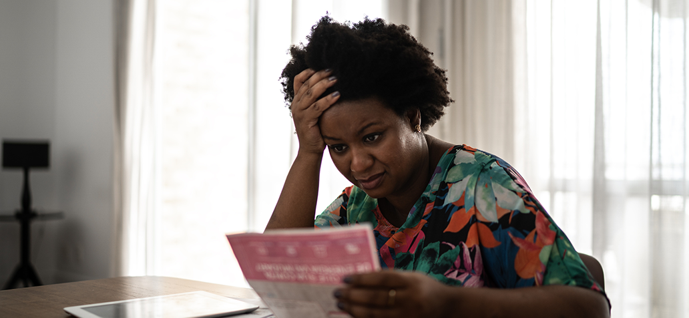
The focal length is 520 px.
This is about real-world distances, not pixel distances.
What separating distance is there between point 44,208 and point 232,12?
245 cm

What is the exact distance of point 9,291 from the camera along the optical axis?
1.22 metres

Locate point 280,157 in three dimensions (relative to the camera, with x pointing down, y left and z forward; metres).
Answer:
(-0.01, 0.36, 2.88)

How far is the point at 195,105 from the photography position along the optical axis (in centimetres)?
367

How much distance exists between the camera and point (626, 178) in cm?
195

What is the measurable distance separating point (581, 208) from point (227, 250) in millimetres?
2263

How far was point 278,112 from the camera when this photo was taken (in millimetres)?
2859

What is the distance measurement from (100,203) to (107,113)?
70 centimetres

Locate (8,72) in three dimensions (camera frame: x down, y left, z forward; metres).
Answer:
(-0.70, 2.72, 4.20)

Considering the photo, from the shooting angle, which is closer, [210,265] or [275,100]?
[275,100]

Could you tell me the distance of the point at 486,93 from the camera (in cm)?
226

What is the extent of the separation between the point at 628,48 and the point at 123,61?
3.13m

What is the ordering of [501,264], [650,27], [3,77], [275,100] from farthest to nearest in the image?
[3,77] > [275,100] > [650,27] > [501,264]

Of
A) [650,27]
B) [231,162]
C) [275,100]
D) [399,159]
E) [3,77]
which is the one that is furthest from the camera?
[3,77]

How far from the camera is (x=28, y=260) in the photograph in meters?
3.80

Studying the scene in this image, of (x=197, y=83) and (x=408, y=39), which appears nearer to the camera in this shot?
(x=408, y=39)

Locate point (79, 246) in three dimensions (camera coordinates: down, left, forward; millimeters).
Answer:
(704, 2145, 4203)

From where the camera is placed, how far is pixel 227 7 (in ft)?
11.8

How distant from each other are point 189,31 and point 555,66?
2.58 metres

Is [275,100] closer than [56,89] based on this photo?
Yes

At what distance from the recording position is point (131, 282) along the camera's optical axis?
1.31m

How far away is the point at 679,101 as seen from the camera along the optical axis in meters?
1.84

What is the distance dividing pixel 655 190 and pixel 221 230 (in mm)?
2576
